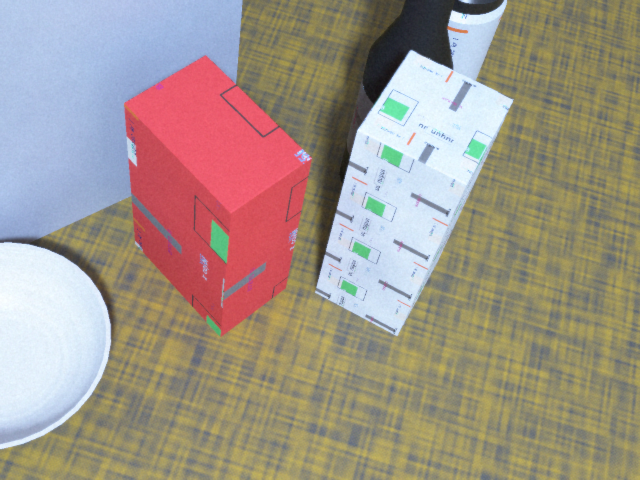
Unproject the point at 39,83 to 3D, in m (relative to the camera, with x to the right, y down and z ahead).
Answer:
(-0.169, -0.094, 0.582)

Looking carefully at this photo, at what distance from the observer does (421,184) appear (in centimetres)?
55.8

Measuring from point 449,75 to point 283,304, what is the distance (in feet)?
0.739

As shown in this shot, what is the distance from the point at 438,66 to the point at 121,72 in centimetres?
20.3

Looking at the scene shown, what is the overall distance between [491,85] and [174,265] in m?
0.340

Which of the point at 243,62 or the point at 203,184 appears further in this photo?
the point at 243,62

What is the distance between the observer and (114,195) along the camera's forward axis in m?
0.730

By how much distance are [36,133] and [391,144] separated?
234 mm

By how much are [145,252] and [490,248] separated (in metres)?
0.268

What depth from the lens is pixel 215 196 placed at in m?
0.553

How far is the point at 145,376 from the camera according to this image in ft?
2.203

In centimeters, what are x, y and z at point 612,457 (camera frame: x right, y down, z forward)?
(20.7, 15.4, 68.4)

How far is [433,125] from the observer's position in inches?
21.89

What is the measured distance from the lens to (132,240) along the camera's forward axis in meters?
0.725

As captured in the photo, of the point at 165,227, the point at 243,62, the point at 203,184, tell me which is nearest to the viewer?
the point at 203,184

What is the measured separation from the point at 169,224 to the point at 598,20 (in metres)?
0.489

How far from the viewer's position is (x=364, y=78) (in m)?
0.674

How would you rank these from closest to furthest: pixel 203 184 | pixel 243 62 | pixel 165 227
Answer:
pixel 203 184 → pixel 165 227 → pixel 243 62

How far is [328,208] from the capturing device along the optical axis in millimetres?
761

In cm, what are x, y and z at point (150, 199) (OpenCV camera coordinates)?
(-11.2, -2.7, 64.0)

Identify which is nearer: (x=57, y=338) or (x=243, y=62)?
(x=57, y=338)

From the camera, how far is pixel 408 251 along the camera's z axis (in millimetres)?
618

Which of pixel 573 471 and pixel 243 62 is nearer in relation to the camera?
pixel 573 471
